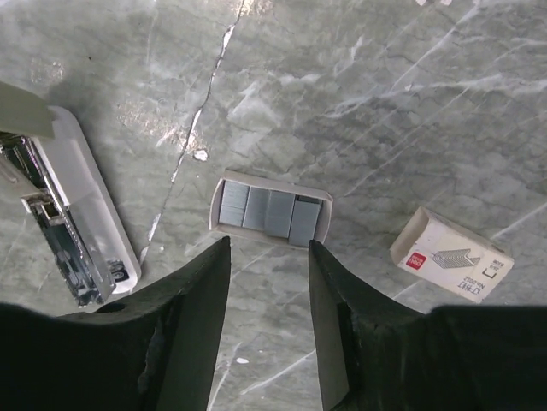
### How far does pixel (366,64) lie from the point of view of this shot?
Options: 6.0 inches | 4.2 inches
6.0 inches

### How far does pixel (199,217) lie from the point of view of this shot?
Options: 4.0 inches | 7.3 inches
7.3 inches

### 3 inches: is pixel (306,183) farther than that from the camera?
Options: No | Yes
Yes

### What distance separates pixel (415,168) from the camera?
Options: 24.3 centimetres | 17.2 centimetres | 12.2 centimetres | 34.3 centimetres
17.2 centimetres

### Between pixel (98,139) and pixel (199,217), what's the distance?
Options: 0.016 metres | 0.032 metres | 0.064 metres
0.064 metres

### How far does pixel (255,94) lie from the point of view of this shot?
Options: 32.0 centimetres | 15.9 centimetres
15.9 centimetres

